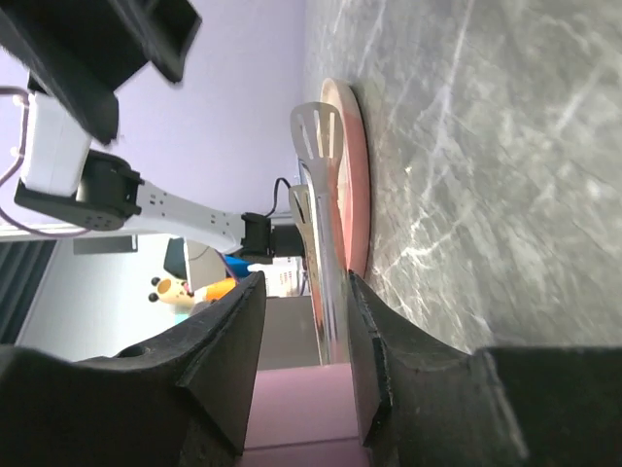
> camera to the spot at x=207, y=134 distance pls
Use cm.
Approximately 88.2 centimeters.
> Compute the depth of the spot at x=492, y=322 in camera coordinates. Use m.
0.127 meters, roughly.
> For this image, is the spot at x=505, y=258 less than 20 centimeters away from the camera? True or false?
true
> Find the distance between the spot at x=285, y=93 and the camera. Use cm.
It's roughly 81.9 centimeters from the lens.
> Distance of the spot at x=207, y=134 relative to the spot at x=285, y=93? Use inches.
Roughly 8.2 inches in a straight line.
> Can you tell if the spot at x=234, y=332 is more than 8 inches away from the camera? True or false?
false
